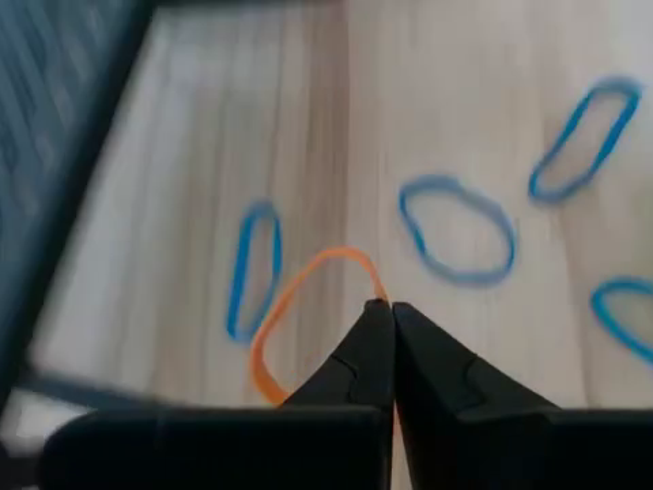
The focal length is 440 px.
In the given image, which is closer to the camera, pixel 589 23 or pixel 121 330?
pixel 589 23

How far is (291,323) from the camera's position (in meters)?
0.24

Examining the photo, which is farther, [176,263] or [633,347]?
[176,263]

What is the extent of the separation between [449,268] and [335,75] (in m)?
0.15

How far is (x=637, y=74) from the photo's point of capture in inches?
8.80

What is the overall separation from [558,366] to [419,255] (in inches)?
3.32

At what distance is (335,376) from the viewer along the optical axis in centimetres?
6.8

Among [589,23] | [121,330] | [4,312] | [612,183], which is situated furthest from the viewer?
[121,330]

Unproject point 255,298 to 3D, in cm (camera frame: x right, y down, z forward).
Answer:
(-4.1, 3.1, 25.6)

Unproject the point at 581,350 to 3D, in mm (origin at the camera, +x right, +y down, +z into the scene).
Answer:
(116, 48, 192)

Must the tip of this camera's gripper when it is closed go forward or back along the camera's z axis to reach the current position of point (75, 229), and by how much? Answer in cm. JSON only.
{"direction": "forward", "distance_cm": 3.1}

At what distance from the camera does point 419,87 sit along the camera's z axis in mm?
265

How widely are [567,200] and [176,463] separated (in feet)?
0.74

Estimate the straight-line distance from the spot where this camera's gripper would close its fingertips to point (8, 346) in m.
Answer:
0.10

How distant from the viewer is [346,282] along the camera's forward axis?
0.24 m

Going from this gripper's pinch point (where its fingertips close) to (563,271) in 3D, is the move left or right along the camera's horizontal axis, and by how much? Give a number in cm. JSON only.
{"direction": "right", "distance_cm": 9.8}

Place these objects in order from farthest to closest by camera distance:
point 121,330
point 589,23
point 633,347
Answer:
point 121,330 → point 589,23 → point 633,347

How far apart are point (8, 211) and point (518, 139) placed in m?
0.23

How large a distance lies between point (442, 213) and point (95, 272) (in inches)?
9.06

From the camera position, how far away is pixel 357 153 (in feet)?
0.87

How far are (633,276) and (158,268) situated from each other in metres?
0.27

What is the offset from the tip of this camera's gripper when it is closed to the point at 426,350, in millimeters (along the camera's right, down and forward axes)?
(1, -1, -32)

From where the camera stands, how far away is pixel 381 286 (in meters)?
0.23

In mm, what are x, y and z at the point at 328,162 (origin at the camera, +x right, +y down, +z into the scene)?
(2, -50, 270)

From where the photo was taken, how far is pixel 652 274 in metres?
0.19

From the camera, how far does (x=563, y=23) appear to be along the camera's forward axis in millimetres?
247

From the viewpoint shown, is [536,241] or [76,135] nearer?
[76,135]
